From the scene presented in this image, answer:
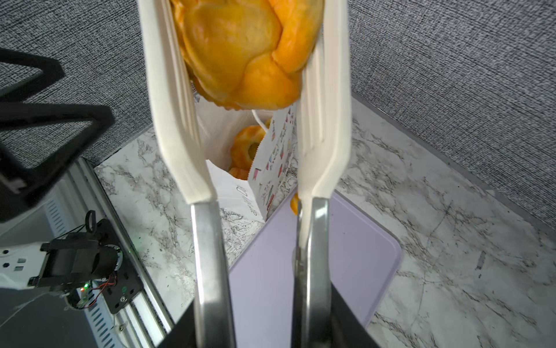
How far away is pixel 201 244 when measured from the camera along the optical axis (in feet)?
0.186

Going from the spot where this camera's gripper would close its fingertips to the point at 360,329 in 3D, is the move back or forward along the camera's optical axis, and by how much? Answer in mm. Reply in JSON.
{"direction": "back", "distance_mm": 35}

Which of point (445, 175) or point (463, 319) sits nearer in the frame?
point (463, 319)

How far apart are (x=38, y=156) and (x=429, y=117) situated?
1018mm

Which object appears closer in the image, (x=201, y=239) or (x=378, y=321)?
(x=201, y=239)

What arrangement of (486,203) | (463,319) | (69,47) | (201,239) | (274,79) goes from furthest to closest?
(486,203), (69,47), (463,319), (274,79), (201,239)

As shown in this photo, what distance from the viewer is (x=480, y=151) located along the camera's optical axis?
46.2 centimetres

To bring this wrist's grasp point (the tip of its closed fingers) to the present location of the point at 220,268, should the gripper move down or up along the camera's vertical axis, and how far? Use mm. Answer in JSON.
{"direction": "up", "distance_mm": 22}

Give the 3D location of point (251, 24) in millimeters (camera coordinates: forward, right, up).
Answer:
(74, -7, 51)

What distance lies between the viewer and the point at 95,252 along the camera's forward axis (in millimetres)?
382

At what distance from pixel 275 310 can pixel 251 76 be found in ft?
1.445

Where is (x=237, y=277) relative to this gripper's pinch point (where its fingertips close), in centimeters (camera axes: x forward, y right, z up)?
(33.0, -6.9, -17.5)

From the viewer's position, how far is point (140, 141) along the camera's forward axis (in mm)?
582

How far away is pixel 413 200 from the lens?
0.468 metres

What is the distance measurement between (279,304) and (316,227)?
415mm

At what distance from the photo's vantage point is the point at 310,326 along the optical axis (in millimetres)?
63

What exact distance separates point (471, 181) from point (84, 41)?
960mm

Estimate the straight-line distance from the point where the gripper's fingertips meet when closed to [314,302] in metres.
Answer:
0.036

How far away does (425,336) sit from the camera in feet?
1.213

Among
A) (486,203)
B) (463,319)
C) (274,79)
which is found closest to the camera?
(274,79)

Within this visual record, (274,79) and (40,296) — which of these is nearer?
(274,79)

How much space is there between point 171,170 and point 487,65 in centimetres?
57.9

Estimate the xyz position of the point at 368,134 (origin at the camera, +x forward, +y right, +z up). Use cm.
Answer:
(54.5, 27.7, 8.5)

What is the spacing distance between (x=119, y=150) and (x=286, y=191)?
0.505 m

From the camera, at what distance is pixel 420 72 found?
46.3cm

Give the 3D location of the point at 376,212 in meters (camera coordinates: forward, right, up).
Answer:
(0.462, 0.253, -0.101)

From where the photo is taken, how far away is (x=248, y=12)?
0.073 m
